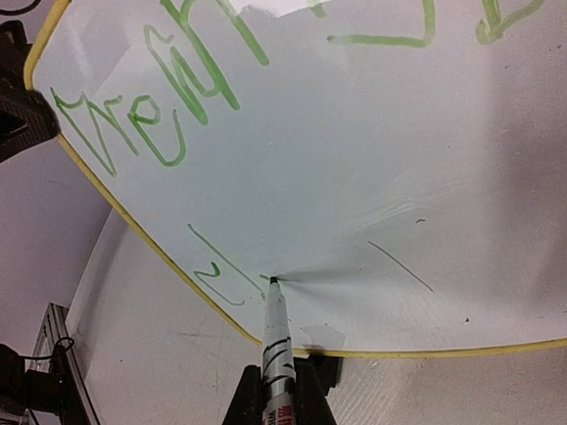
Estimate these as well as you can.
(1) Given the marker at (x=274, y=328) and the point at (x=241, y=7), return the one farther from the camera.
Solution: The marker at (x=274, y=328)
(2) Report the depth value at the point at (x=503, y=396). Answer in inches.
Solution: Approx. 5.1 inches
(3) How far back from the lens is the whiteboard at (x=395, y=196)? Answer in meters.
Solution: Approx. 0.097 meters
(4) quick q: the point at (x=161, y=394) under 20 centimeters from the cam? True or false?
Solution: False
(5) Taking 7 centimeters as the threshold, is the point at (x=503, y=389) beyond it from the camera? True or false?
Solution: True
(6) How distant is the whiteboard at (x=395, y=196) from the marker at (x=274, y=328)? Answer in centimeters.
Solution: Approx. 6.1 centimeters
